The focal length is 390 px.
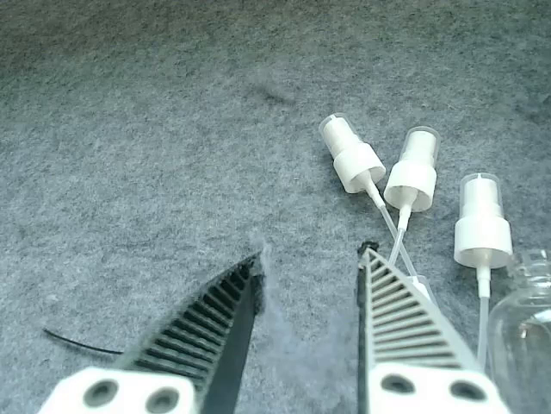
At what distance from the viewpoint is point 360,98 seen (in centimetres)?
24.1

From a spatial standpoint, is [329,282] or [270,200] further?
[270,200]

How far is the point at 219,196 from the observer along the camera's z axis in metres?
0.229

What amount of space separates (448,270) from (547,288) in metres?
0.038

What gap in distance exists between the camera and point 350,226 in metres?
0.202

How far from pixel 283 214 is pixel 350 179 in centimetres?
4.2

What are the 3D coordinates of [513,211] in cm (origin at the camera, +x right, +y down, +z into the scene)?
(11.4, 0.3, 18.7)

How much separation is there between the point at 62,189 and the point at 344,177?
187 millimetres

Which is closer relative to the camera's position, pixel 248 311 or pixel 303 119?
pixel 248 311

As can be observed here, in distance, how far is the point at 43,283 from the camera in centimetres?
22.7

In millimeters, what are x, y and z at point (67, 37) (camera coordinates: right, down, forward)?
(-184, -150, 346)

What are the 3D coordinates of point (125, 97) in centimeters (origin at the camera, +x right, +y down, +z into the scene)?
(-11.1, -8.1, 29.1)

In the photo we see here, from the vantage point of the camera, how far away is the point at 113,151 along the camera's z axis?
0.266 metres

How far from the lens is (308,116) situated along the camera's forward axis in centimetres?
24.3

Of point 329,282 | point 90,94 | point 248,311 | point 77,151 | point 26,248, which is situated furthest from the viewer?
point 90,94

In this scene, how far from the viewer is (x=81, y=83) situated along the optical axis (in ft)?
1.018

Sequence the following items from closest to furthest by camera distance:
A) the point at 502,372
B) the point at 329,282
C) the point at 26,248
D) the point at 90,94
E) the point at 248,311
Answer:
the point at 248,311
the point at 502,372
the point at 329,282
the point at 26,248
the point at 90,94

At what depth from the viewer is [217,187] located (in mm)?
232

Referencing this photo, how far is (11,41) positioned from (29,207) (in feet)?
0.679

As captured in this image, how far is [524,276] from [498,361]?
38 mm

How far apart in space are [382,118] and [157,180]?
143mm

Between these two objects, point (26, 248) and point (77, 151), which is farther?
point (77, 151)

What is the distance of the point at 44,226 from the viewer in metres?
0.247
